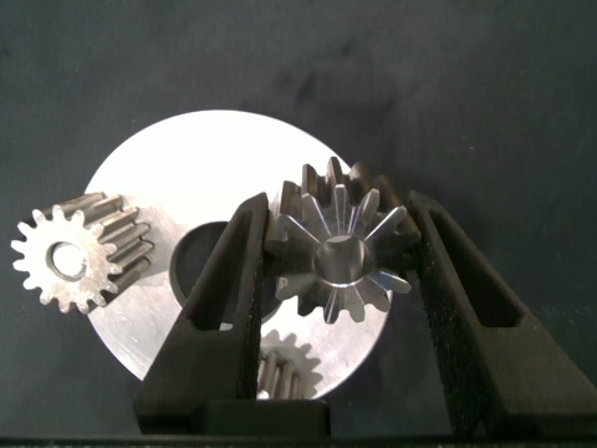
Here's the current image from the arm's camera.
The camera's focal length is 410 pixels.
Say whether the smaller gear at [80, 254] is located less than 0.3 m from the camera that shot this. yes
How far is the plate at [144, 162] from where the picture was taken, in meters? 0.157 m
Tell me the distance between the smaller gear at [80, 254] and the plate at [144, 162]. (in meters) 0.042 m
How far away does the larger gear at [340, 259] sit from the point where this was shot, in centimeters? 10.1 cm
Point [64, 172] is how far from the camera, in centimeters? 17.3 cm
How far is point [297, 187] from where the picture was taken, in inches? 4.2 in
